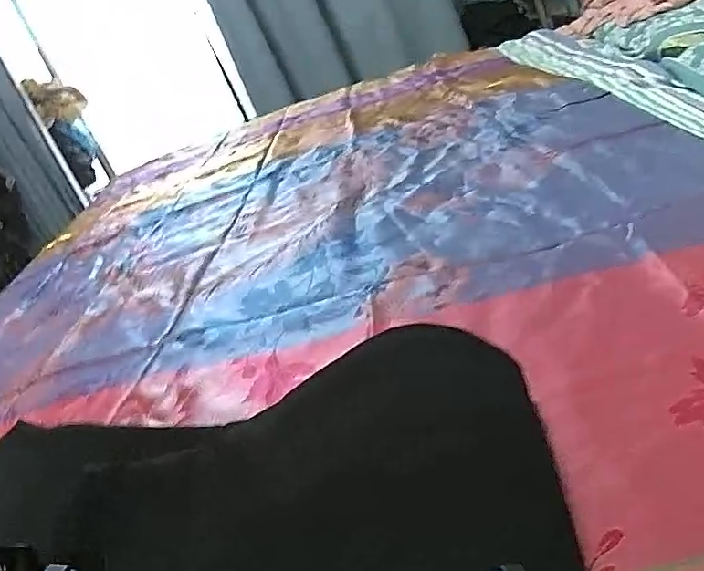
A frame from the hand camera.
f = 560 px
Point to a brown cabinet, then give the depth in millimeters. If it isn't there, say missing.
missing
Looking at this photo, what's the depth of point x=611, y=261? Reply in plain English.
Looks like 390 mm.
